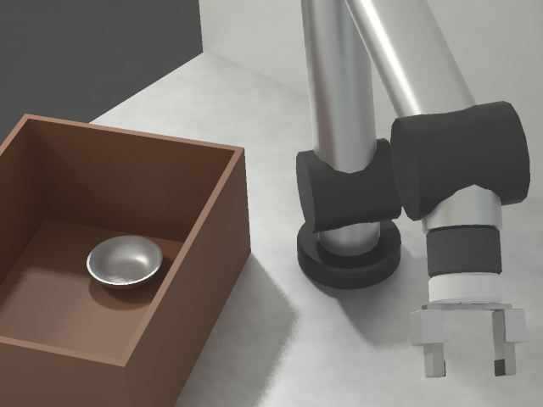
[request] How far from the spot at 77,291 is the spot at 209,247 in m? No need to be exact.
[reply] approximately 0.2 meters
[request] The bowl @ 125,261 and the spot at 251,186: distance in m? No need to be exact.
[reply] approximately 0.2 meters
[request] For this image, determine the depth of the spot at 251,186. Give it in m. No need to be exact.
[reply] approximately 2.1 meters
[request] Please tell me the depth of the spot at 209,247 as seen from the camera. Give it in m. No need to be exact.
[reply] approximately 1.8 meters
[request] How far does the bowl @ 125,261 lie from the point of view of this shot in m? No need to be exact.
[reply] approximately 2.0 meters
